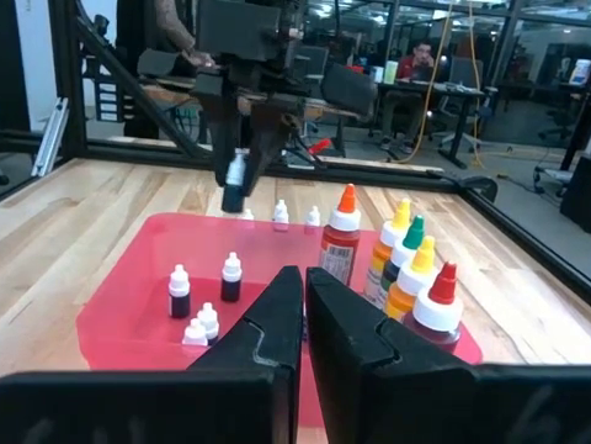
1. Tell me by how much pixel [19, 210] is farther from the camera than pixel [570, 320]. No need to be exact. Spell it out.
three inches
2. Is pixel [188, 257] in excess of 28 inches from the lens?
no
3. Of pixel [118, 75] and pixel [578, 135], which lies nearer to the camera?
pixel [118, 75]
4. Which is nearer to us in this shot, pixel [227, 207] or pixel [563, 41]?
pixel [227, 207]
5. Measure the straight-line distance from pixel [570, 320] to pixel [578, 135]. No need to be exact. Spell it out.
one hundred sixty inches
6. Estimate the distance that separates pixel [19, 210] and pixel [118, 75]. No need to be exact. Spell it out.
thirteen inches
7. How far from pixel [563, 41] is pixel [227, 207]? No need to be exact. Spell it out.
one hundred seventy-nine inches
